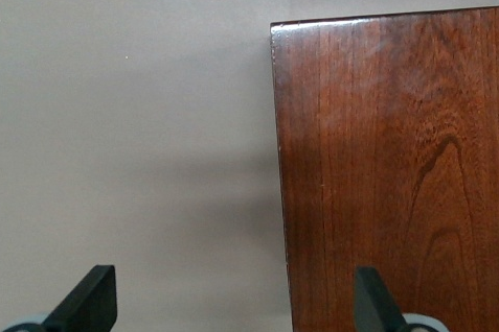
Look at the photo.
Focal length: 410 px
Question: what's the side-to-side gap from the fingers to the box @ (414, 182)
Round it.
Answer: 15 centimeters right

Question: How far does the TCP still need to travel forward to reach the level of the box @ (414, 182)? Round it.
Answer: ~21 centimeters

